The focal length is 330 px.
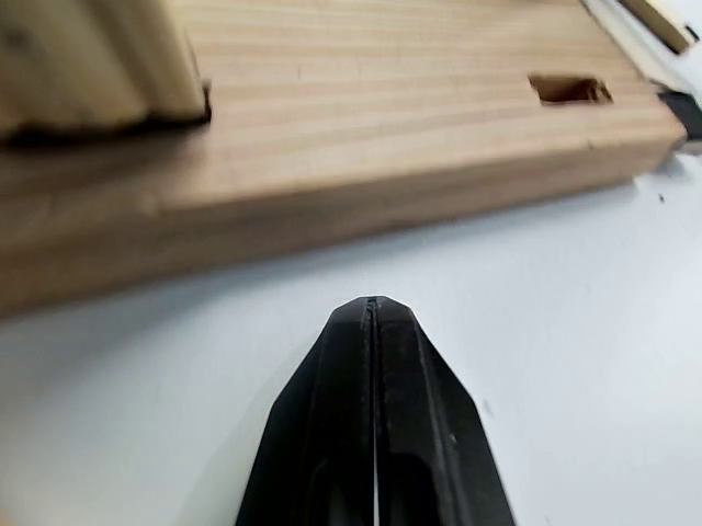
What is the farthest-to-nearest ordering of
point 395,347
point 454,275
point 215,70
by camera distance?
1. point 454,275
2. point 215,70
3. point 395,347

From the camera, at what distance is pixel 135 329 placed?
87mm

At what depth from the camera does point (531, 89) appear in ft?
0.409

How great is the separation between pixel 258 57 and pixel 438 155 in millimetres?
60

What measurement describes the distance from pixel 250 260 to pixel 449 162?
2.59 inches

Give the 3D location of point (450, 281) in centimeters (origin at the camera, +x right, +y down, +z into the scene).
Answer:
(2.9, -0.1, 11.2)

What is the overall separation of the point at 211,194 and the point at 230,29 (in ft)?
0.199

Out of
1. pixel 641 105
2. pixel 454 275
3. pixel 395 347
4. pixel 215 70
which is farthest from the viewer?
pixel 641 105

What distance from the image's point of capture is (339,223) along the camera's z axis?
10.1 cm

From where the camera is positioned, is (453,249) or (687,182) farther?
(687,182)

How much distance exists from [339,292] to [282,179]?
0.123ft

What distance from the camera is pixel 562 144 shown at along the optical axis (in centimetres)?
11.4

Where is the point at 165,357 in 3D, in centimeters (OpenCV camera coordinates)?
(-5.1, 1.9, 8.6)

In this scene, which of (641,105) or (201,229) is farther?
(641,105)

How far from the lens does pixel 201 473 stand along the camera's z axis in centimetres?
7.8

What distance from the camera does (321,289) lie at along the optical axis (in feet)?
0.334

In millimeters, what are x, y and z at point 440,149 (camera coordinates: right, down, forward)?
(23, -40, 99)

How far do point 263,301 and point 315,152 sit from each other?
44mm

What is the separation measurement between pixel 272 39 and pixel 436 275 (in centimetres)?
8.9

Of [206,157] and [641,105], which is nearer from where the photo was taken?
[206,157]

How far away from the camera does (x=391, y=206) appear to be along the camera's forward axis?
10.3 cm

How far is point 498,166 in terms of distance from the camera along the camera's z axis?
4.19 inches

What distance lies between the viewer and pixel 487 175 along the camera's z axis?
0.108 meters
